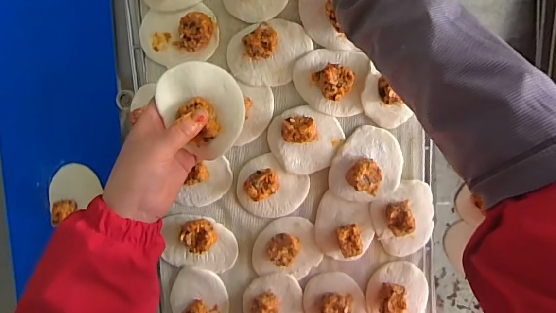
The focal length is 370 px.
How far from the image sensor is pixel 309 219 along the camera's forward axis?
1.731 feet

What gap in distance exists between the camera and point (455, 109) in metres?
0.310

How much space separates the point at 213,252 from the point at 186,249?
37 millimetres

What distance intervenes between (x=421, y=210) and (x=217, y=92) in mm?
329

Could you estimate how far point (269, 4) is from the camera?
0.486 m

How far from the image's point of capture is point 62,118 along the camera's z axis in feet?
2.088

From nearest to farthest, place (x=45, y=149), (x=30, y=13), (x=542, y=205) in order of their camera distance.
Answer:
1. (x=542, y=205)
2. (x=30, y=13)
3. (x=45, y=149)

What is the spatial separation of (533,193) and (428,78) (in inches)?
4.79

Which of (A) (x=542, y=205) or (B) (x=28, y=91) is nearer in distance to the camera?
(A) (x=542, y=205)

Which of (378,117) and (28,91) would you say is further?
(28,91)

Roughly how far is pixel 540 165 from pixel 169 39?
442mm

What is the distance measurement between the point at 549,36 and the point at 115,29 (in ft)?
2.114

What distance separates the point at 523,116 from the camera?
0.914ft

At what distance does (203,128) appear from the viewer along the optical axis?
354mm

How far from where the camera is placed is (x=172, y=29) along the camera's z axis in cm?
49.7

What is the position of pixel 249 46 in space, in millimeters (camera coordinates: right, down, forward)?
(-37, -141, 473)

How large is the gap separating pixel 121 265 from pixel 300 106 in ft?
0.975

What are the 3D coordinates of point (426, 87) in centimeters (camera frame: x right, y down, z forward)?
(13.3, -6.2, 32.9)

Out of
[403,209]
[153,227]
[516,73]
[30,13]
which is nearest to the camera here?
[516,73]

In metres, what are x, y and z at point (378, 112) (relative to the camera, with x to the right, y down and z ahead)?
(0.137, -0.060, 0.497)

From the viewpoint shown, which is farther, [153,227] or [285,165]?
[285,165]

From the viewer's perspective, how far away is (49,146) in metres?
0.632

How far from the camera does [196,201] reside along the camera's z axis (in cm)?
52.4
